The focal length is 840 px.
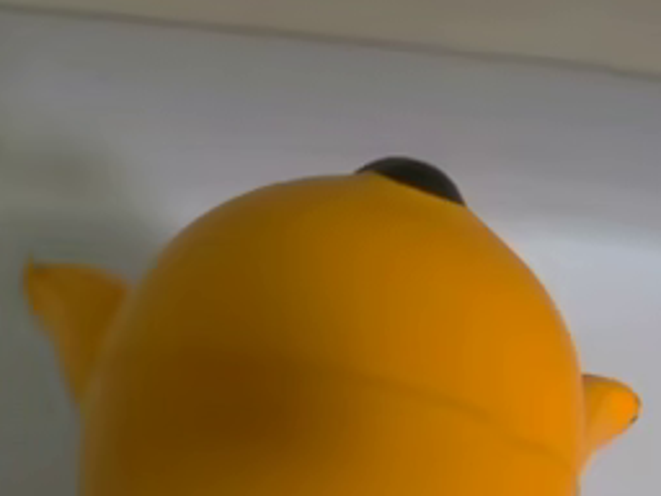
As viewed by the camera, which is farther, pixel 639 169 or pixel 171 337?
pixel 639 169

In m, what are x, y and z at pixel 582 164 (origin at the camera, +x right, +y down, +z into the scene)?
(0.077, -0.026, 0.266)

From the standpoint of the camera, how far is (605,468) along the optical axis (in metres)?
0.21

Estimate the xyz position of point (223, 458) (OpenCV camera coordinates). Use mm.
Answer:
(-9, 17, 68)

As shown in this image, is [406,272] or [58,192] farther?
[58,192]

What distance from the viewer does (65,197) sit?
23.7cm

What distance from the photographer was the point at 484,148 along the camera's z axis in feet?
0.87

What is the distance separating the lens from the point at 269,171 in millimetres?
250

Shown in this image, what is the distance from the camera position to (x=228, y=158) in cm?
25.1

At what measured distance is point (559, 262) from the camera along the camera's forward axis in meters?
0.25

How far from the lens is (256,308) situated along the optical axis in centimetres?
7.5

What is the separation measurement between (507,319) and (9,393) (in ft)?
0.53

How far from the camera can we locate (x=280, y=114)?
26.2cm

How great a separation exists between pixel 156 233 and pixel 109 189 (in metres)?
0.02

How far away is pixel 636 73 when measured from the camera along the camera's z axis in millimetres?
289

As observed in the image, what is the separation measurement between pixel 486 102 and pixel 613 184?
47 millimetres

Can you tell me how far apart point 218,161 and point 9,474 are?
10.7cm

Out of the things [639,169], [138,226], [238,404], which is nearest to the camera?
[238,404]

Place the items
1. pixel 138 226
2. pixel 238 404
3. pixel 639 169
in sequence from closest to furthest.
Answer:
pixel 238 404
pixel 138 226
pixel 639 169

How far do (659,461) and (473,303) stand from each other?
0.537 feet

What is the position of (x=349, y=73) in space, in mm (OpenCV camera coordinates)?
(6, -56, 274)

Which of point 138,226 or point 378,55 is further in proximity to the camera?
point 378,55
